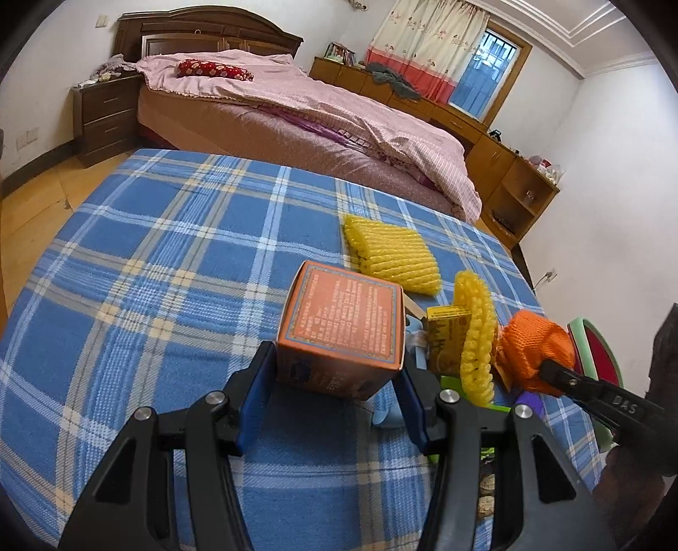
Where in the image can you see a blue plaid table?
(169, 263)

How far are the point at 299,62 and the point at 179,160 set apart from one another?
10.623 feet

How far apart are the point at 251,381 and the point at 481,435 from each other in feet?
0.250

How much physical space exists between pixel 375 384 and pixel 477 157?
3086mm

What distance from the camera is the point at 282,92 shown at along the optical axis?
902 mm

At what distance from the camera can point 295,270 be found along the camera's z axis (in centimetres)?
18.0

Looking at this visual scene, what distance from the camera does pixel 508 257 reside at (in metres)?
0.365

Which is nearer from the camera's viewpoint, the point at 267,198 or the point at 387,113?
the point at 267,198

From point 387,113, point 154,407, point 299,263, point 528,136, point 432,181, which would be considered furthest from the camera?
point 528,136

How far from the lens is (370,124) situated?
0.760m

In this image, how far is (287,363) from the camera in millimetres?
99

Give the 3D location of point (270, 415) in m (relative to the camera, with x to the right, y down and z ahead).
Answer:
(-0.031, 0.064, 0.110)

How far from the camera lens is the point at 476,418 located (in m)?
0.061

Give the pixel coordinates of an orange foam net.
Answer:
(534, 351)

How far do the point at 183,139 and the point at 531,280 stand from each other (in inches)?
92.94

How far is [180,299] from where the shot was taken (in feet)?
0.432

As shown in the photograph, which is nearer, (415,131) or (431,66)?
(415,131)

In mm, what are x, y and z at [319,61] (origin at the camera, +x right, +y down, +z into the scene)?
(-205, -2819, 2487)

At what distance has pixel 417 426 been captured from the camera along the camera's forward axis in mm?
69
